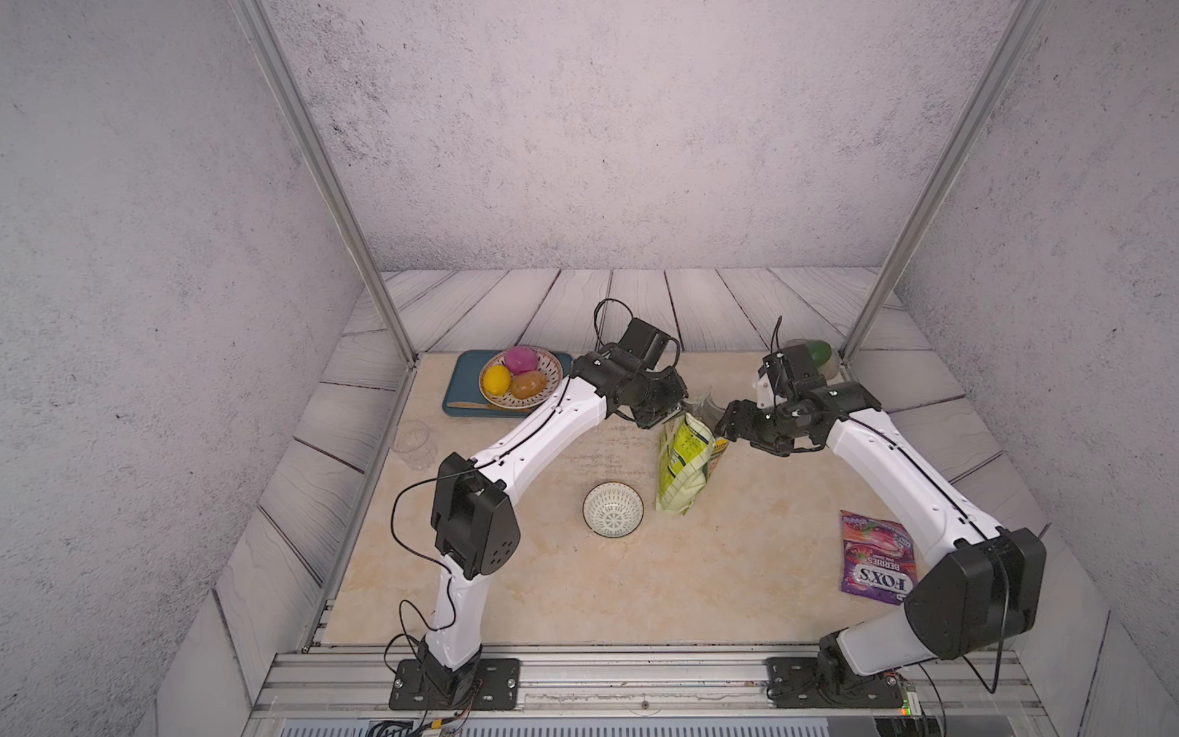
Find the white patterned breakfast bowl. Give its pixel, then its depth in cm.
(611, 509), 94.0 cm
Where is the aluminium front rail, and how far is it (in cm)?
(558, 683), 75.8 cm
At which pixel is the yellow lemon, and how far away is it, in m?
(497, 379), 1.112 m
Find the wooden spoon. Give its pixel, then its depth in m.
(454, 403), 1.129 m
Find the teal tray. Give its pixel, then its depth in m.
(463, 385), 1.160 m
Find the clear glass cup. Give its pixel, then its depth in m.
(411, 435), 1.031 m
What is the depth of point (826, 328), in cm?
121.9
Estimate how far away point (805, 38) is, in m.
0.75
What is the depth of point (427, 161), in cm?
89.6
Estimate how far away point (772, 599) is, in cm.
83.8
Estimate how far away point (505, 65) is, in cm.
77.9
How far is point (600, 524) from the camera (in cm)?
91.9
